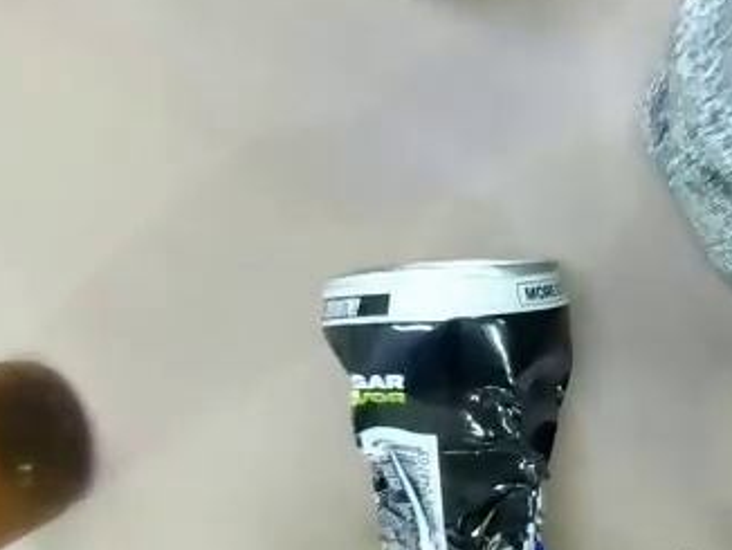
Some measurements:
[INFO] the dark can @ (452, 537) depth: 6 inches
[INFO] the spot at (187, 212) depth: 9 inches
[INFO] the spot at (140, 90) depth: 9 inches
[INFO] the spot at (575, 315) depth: 8 inches
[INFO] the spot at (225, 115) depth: 9 inches
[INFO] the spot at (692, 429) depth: 8 inches
